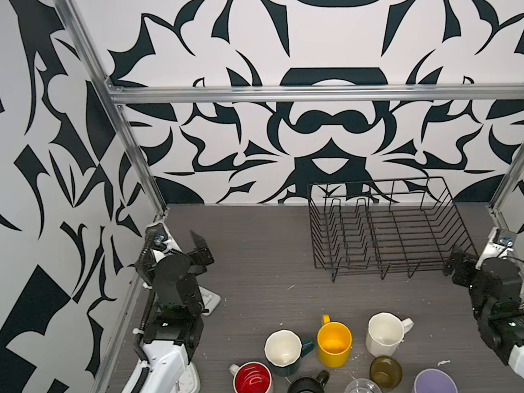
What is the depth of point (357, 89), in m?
0.976
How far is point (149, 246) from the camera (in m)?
0.515
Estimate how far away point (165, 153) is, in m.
1.127
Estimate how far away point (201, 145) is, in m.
1.100
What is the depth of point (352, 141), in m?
1.091
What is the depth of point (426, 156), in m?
1.145
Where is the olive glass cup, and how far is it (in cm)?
(386, 372), 85.9 cm
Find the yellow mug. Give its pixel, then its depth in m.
(334, 341), 0.902 m
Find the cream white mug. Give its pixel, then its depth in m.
(385, 331), 0.888 m
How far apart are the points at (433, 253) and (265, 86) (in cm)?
69.1
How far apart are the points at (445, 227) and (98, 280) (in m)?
1.012
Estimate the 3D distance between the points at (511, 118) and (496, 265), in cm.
63.7
